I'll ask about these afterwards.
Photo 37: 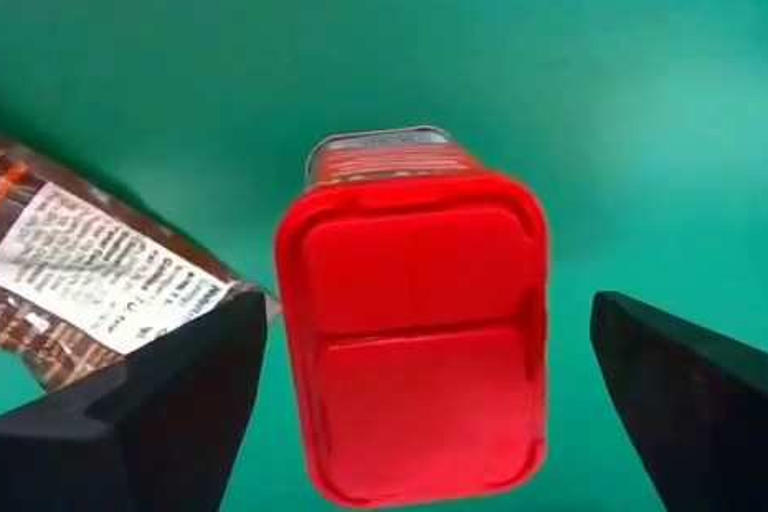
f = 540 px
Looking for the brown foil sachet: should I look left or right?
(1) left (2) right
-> 1
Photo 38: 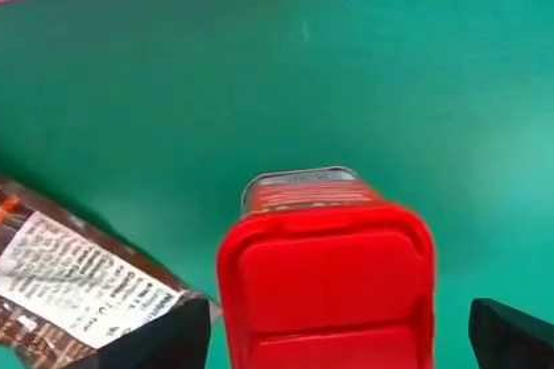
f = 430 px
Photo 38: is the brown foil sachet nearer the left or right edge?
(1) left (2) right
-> 1
